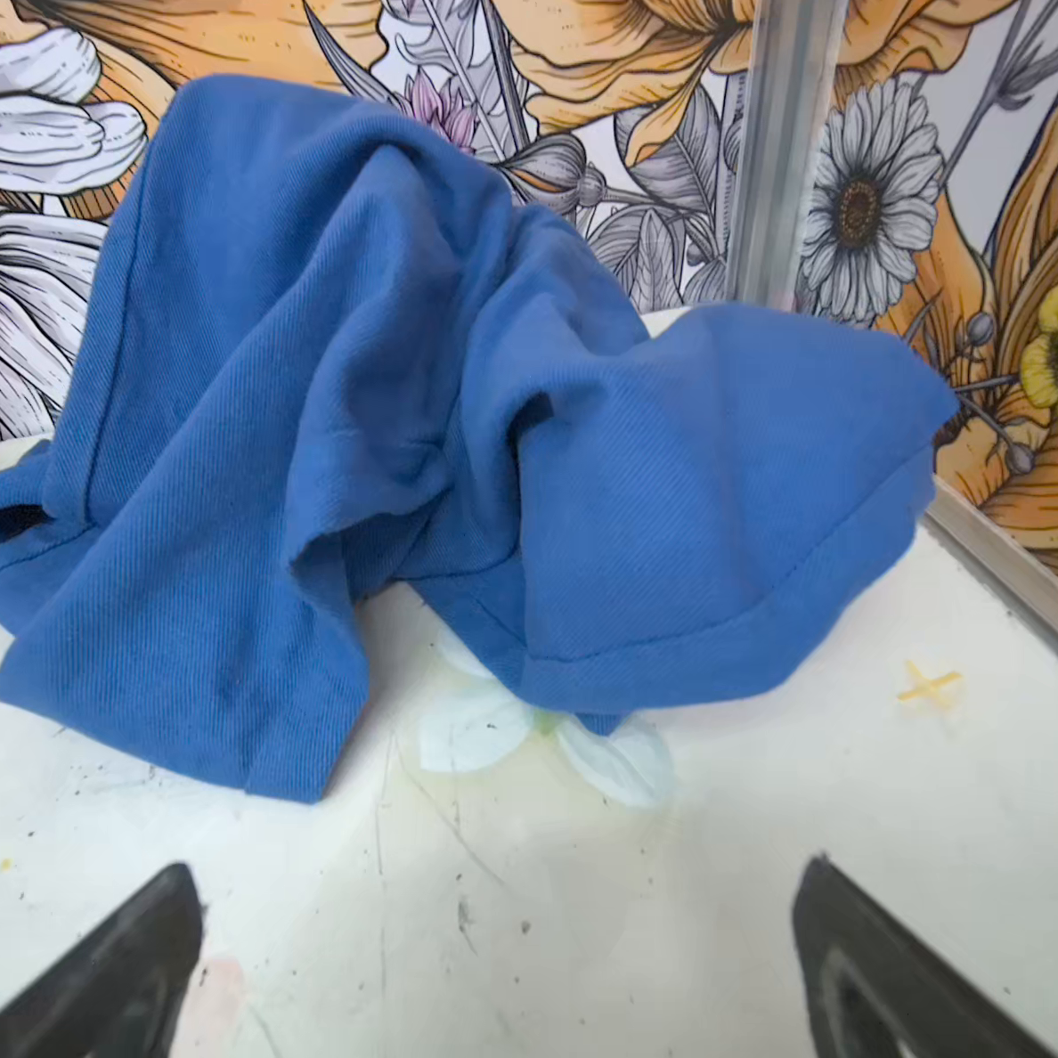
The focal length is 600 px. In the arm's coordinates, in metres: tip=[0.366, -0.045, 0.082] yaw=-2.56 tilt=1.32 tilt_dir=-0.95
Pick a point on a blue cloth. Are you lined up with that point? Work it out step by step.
Blue cloth: pixel (397, 433)
Spot straight below the gripper: (534, 1033)
Error right in the image ~ -0.033 m
Error up in the image ~ 0.145 m
Image right, in the arm's axes = (cos(yaw), sin(yaw)) = (cos(-2.56), sin(-2.56)) = (-0.836, -0.549)
Image up, in the arm's axes = (-sin(yaw), cos(yaw)) = (0.549, -0.836)
Move = error right * image right + error up * image up = -0.033 * (-0.836, -0.549) + 0.145 * (0.549, -0.836) = (0.107, -0.103) m
Target = tip + move = (0.366, -0.045) + (0.107, -0.103) = (0.473, -0.148) m
Length of the move = sqrt(0.107**2 + (-0.103)**2) = 0.149 m
Lined up (within 0.02 m)? 0.149 >= 0.02, so no
